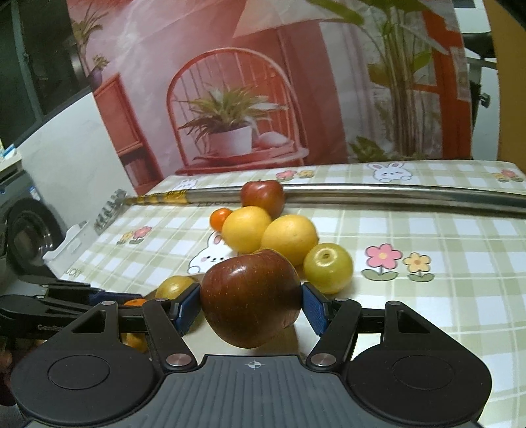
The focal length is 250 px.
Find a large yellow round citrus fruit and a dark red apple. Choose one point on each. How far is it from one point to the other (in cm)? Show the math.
Large yellow round citrus fruit: at (243, 227), depth ≈ 28.2 cm
Dark red apple: at (251, 296), depth ≈ 11.9 cm
Offset across the image ≈ 3.6 cm
Depth offset = 28.2 - 11.9 = 16.3 cm
Straight-line distance = √(offset across the image² + depth offset²) = √(3.6² + 16.3²) = 16.7 cm
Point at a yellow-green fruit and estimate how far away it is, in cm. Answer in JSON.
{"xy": [327, 265], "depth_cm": 20.6}
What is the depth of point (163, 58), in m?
0.583
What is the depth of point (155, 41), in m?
0.550
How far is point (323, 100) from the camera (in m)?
0.556
